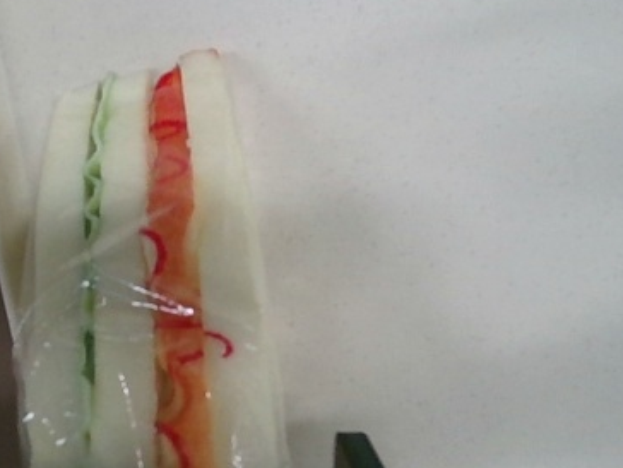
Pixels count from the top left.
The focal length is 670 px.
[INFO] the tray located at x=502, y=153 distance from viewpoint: 19.8cm.
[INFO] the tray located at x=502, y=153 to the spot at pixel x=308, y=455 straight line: 10.9cm.
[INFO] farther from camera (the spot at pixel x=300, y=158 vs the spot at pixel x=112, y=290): The spot at pixel x=300, y=158.
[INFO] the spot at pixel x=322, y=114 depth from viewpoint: 19.2cm.
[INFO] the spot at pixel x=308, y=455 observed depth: 21.1cm.
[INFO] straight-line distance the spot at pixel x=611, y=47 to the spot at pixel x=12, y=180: 17.5cm.
